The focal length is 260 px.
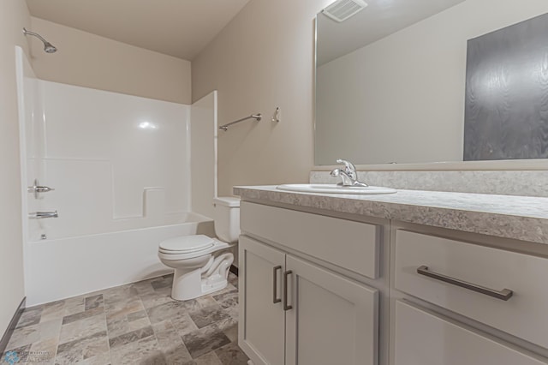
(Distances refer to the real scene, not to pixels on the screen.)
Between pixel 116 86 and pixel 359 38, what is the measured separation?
2731mm

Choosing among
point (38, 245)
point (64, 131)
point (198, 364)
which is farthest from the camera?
point (64, 131)

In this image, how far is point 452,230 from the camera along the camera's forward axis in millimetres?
511

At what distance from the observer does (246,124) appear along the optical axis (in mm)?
2205

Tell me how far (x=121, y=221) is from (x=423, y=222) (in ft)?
10.1

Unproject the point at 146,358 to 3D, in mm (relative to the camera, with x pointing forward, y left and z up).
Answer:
(1313, 647, -896)

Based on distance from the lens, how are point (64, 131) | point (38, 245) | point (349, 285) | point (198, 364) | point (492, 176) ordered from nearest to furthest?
point (349, 285), point (492, 176), point (198, 364), point (38, 245), point (64, 131)

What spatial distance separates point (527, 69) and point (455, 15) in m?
0.35

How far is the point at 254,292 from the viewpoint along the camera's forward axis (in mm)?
1123

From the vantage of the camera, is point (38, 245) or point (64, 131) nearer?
point (38, 245)

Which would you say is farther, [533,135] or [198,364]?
[198,364]

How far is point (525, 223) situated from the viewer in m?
0.41

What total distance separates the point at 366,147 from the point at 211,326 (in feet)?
4.56

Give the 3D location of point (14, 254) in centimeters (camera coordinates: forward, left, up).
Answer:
(159, 160, -44)

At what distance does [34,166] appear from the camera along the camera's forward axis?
2213mm

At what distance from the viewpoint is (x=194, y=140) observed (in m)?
3.22

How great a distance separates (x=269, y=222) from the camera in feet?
3.34

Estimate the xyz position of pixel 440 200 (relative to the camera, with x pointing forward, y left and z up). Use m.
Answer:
(0.64, -0.41, -0.05)

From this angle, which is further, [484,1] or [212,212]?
[212,212]

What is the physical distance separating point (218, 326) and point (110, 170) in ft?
7.06

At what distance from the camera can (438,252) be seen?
516 mm

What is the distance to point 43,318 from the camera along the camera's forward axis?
1.68 m

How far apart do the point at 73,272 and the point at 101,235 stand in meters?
0.32
